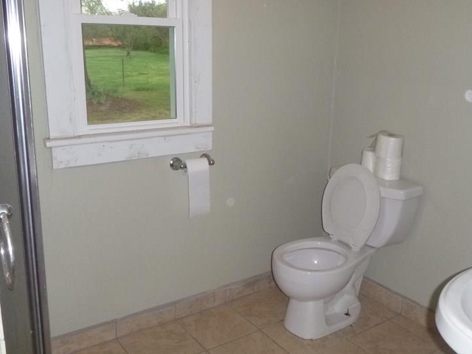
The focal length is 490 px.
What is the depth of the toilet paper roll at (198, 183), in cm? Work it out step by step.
Endpoints: (197, 158), (201, 215)
Real span ≈ 27.8 cm
Span in pixels = √((201 − 197)² + (215 − 158)²) = 57 px
Distance from the camera = focal length × real span ÷ span in pixels = 490 × 27.8 ÷ 57 = 239.0 cm
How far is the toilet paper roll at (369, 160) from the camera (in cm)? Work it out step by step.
Endpoints: (370, 147), (369, 170)
Real span ≈ 12.3 cm
Span in pixels = √((370 − 369)² + (170 − 147)²) = 23 px
Distance from the camera = focal length × real span ÷ span in pixels = 490 × 12.3 ÷ 23 = 262.0 cm
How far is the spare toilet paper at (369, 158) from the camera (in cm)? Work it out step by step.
Endpoints: (370, 147), (369, 170)
Real span ≈ 12.3 cm
Span in pixels = √((370 − 369)² + (170 − 147)²) = 23 px
Distance from the camera = focal length × real span ÷ span in pixels = 490 × 12.3 ÷ 23 = 262.0 cm
